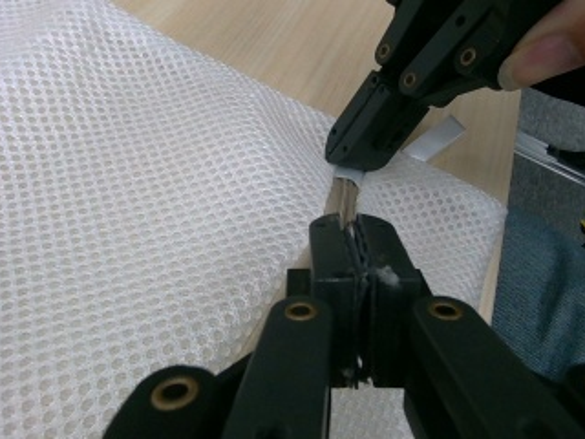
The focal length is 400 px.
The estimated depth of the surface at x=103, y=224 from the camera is 14 cm.
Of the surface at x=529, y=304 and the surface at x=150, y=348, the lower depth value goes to the surface at x=150, y=348.
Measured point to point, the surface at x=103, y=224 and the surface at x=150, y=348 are 5 cm apart.
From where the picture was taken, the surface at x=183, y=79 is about 18 cm away.
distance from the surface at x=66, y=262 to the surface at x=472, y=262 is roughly 15 cm
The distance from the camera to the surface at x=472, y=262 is 16 cm.
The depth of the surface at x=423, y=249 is 15 cm.
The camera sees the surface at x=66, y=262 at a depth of 14 cm.
